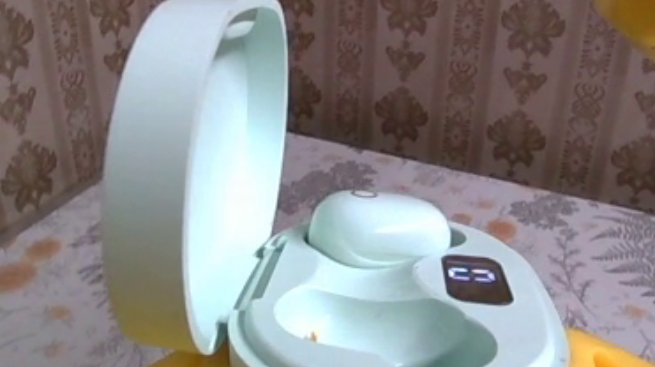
Tell me the width of the small pale mint plastic earbud in the real world. Reply in plain English.
Answer:
The small pale mint plastic earbud: about 1.1 centimeters.
What's the span of the small pale mint plastic earbud along its longest direction? Reply in plain English.
Answer:
I'd say 2.0 centimeters.
